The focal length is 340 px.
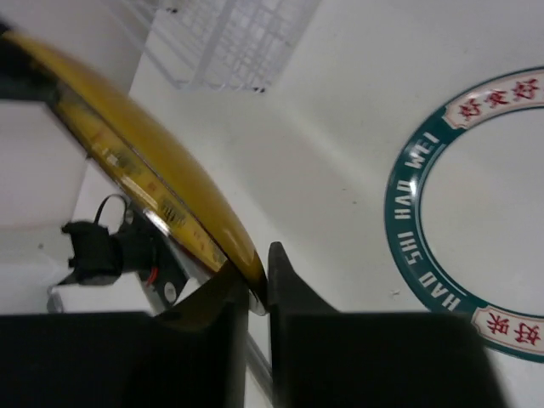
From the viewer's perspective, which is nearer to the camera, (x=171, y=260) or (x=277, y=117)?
(x=277, y=117)

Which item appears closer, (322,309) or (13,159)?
(322,309)

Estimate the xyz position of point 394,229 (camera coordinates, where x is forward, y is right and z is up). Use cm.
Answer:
(26.0, 9.4, -1.8)

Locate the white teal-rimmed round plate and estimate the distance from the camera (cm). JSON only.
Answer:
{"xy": [408, 212], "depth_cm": 25.8}

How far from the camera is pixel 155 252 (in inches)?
20.96

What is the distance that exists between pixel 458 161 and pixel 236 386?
0.229 m

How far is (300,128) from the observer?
35.0 cm

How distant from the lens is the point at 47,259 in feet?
1.298

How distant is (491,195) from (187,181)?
21.5 cm

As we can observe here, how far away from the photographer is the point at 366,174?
0.303 m

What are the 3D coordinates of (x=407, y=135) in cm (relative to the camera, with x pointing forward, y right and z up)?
(27.8, 11.1, 5.9)

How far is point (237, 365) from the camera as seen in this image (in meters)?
0.072

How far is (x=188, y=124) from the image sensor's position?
48.0 centimetres

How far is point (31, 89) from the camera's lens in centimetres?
13.6

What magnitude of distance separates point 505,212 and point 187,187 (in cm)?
21.8

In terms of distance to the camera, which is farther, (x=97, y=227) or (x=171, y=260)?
(x=171, y=260)

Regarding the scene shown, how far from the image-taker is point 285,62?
1.186 feet

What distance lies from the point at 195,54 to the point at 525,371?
49.1cm
